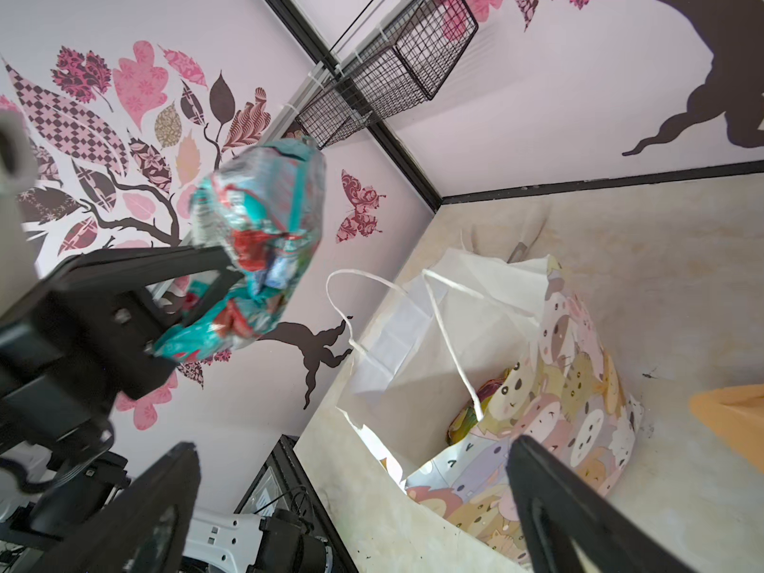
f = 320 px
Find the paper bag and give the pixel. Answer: 403,323
